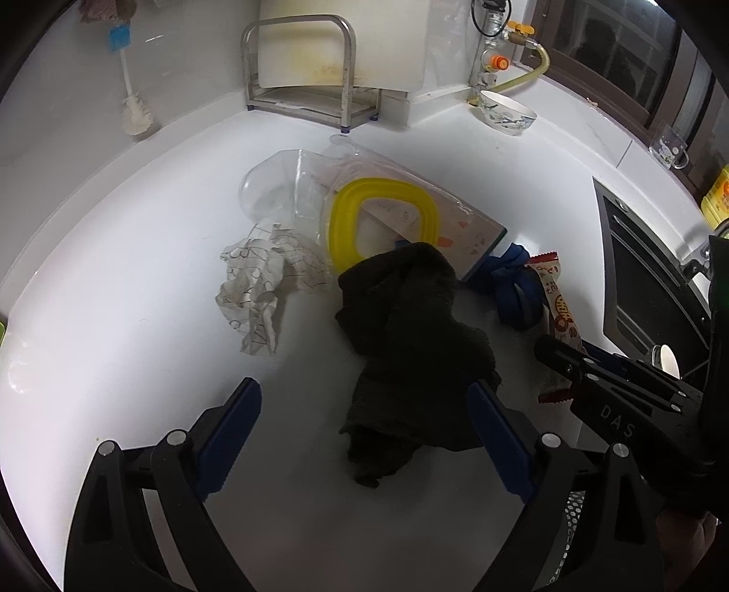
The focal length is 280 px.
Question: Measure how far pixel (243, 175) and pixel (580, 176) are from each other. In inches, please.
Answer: 22.2

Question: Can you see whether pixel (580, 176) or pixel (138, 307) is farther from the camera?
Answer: pixel (580, 176)

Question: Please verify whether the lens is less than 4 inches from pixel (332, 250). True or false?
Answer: false

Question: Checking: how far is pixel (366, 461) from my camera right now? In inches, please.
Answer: 5.0

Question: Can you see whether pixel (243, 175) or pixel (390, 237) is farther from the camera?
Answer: pixel (243, 175)

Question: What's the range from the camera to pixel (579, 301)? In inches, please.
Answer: 8.2

